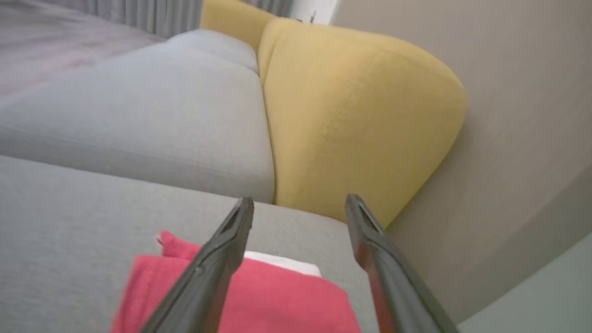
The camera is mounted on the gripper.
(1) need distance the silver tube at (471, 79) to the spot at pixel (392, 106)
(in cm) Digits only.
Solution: No silver tube visible
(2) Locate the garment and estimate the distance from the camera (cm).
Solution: (259, 300), 18.0 cm
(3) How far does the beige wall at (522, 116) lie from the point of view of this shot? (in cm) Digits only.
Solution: 39.1
